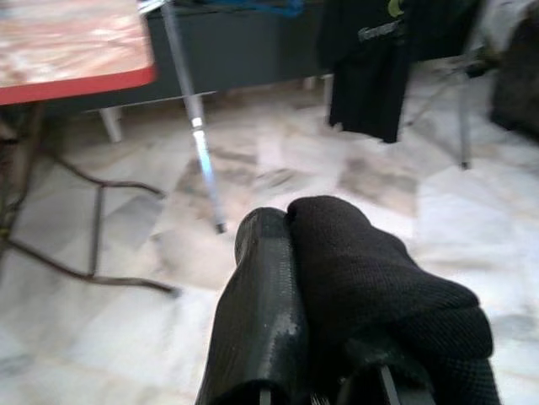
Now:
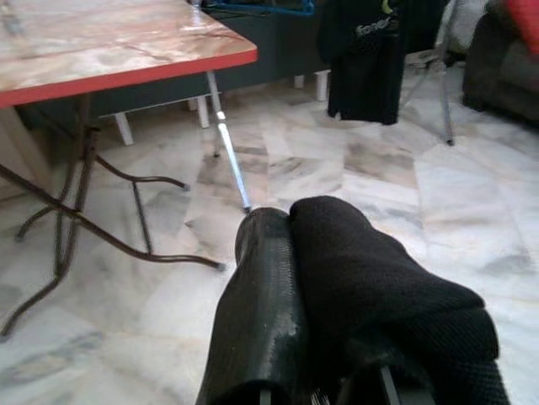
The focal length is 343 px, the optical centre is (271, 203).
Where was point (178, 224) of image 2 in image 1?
[144, 236]
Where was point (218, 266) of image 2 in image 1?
[171, 291]
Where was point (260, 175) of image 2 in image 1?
[244, 188]
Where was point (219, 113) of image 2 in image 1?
[195, 119]
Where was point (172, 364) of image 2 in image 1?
[94, 404]
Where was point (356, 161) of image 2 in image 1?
[353, 179]
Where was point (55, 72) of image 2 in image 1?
out of view
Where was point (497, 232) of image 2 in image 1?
[501, 282]
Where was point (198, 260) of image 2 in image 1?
[147, 285]
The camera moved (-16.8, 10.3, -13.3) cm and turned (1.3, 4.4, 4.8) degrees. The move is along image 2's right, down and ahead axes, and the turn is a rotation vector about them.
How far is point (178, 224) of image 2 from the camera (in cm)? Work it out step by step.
Match in image 1: (144, 236)
Lens distortion: small
Corrected for the turn = (144, 236) rotated by (-1.3, -4.4, -4.8) degrees = (116, 257)
Parallax in x = 116 − 178 = -62 px
Pixels from centre = 116 − 271 = -155 px
Depth = (focal length × move right − pixels from centre × move ahead) ÷ parallax = (343 × (-16.8) − (-155) × (-13.3)) ÷ (-62) = (-5762.4 − 2061.5) ÷ (-62) = -7823.9 ÷ (-62) = 126.2 cm
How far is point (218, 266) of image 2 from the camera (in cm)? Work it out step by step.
Match in image 1: (171, 291)
Lens distortion: small
Corrected for the turn = (171, 291) rotated by (-1.3, -4.4, -4.8) degrees = (149, 311)
Parallax in x = 149 − 218 = -69 px
Pixels from centre = 149 − 271 = -122 px
Depth = (focal length × move right − pixels from centre × move ahead) ÷ parallax = (343 × (-16.8) − (-122) × (-13.3)) ÷ (-69) = (-5762.4 − 1622.6) ÷ (-69) = -7385 ÷ (-69) = 107.0 cm
